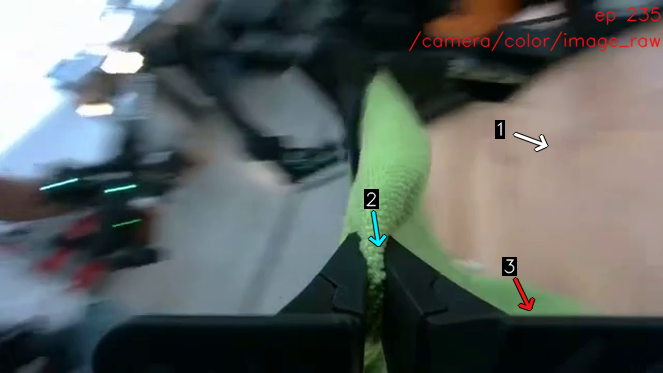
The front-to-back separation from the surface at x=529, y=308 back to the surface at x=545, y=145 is 5 inches.
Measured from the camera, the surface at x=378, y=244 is 4 inches away.
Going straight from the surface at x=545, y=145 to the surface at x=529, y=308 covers 9 inches.
